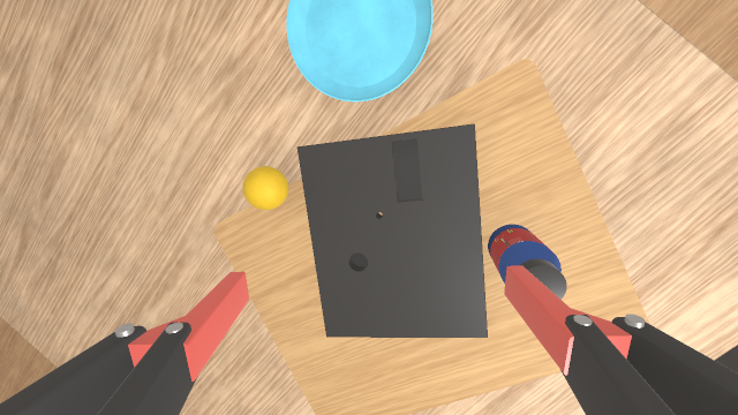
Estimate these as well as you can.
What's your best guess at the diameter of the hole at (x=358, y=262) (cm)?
2.0
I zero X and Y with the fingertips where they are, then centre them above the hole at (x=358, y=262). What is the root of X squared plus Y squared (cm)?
7.3
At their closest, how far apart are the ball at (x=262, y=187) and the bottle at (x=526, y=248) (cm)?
19.8
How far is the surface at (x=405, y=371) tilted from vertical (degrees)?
90
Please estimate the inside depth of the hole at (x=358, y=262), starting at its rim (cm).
1.3
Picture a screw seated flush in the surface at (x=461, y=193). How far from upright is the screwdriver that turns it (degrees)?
0
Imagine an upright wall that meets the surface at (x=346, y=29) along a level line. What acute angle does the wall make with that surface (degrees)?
90
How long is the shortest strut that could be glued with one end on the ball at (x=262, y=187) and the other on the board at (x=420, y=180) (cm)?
1.5
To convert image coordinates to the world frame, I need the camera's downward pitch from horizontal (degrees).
74
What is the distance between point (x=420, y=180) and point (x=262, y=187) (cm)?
14.5
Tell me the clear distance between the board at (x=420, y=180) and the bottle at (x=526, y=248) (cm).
0.7
